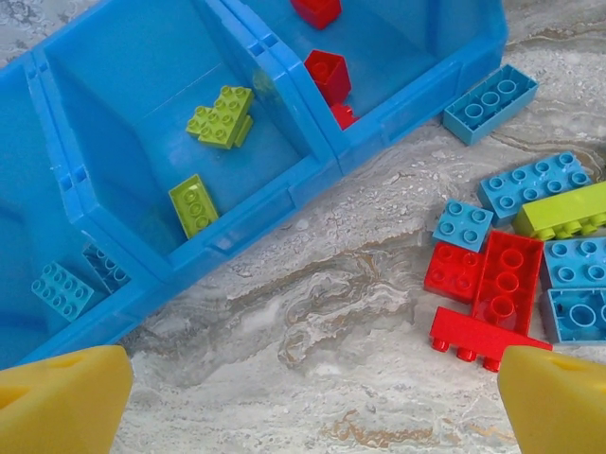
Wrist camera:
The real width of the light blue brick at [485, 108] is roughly 3.5 centimetres.
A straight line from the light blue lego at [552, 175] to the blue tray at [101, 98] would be 40.4 centimetres long.
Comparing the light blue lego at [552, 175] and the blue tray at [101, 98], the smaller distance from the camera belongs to the light blue lego.
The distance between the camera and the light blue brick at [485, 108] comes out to 28.5 centimetres.
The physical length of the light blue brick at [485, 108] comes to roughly 6.8 centimetres.
